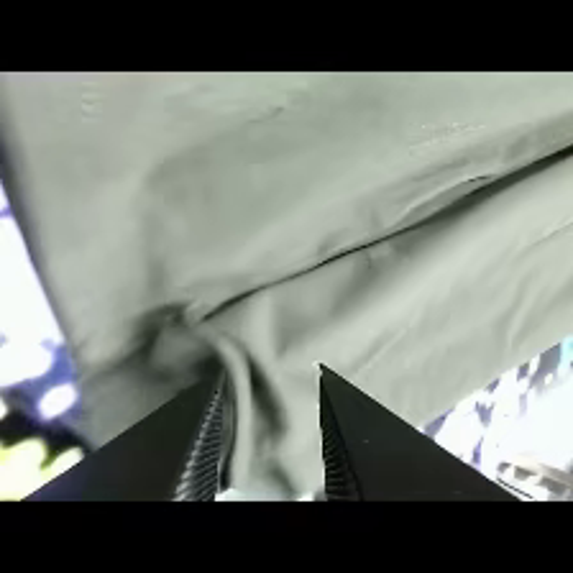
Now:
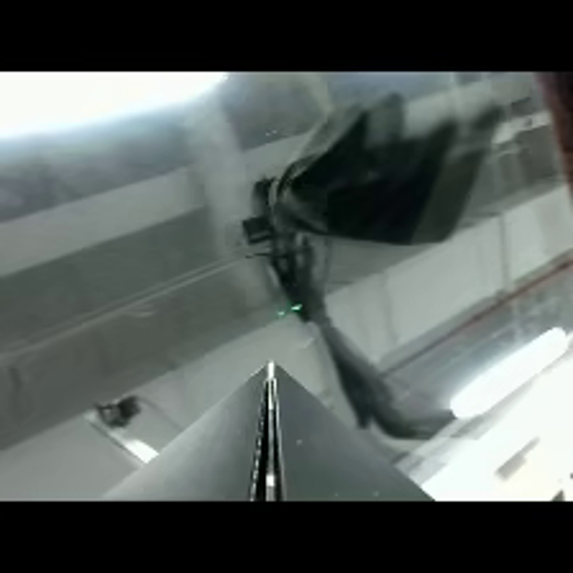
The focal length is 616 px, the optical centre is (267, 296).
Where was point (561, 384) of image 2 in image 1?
out of view
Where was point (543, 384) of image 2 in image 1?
out of view
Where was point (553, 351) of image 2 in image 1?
out of view
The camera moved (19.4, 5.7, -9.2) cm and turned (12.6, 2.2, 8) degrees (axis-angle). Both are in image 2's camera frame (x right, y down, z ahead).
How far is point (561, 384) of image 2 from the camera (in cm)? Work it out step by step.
In image 1: out of view, so can't triangulate
Depth by eye ≈ 71.1 cm
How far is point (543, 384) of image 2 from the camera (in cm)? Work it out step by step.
In image 1: out of view, so can't triangulate
Depth by eye ≈ 69.1 cm
